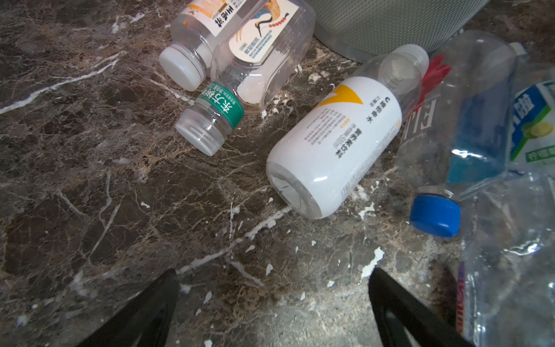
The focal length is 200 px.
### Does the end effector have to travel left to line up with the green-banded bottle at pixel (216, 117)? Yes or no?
Yes

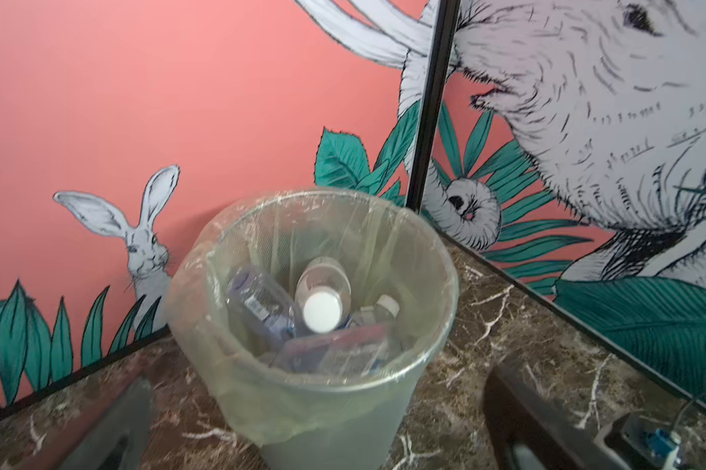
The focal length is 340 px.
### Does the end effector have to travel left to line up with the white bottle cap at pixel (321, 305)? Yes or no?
No

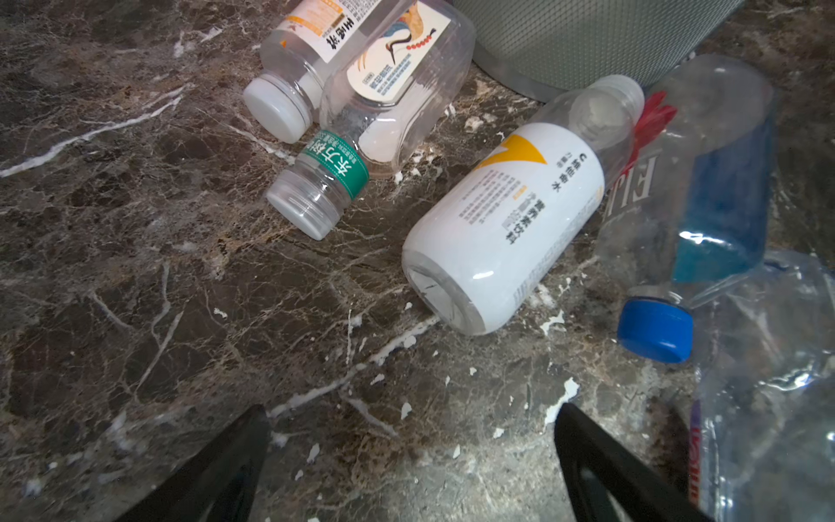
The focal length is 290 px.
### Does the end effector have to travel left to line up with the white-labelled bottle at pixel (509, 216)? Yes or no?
No

